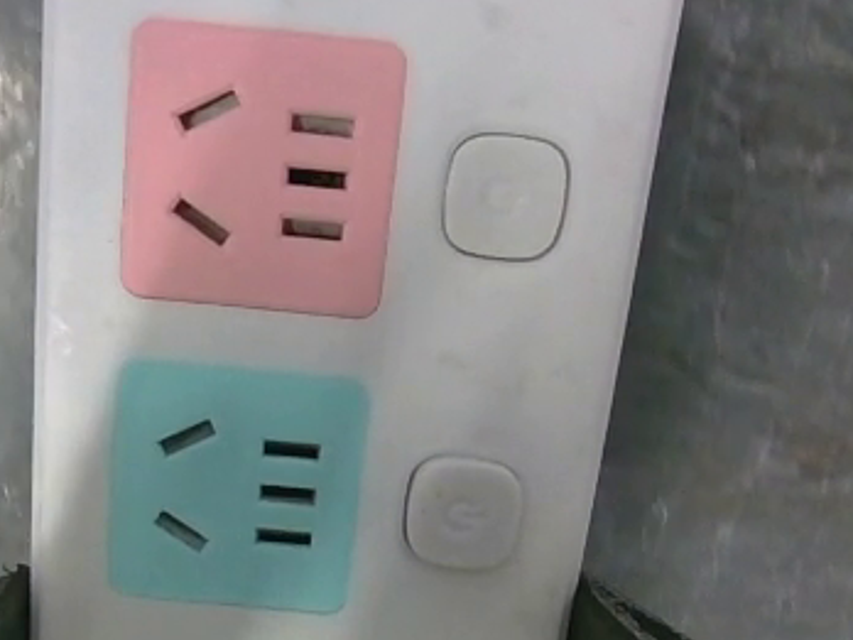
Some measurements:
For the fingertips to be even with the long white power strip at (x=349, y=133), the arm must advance 23 millimeters.
